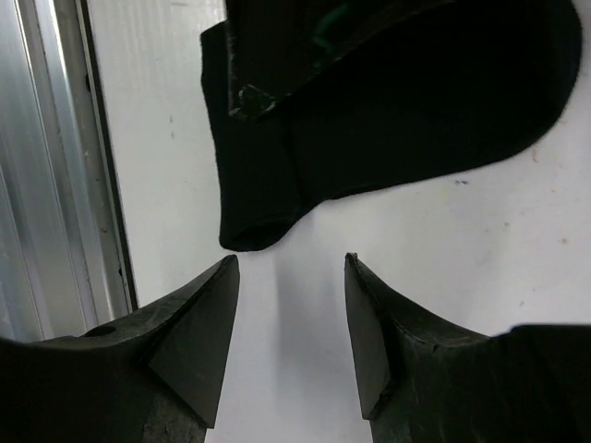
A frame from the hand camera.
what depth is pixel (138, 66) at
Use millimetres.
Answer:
180 millimetres
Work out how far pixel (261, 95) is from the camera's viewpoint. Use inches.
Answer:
6.0 inches
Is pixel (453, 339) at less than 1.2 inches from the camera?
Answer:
nope
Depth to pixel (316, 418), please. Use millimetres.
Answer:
226 millimetres
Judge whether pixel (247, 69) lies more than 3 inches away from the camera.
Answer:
yep
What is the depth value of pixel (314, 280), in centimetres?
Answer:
20.2 centimetres
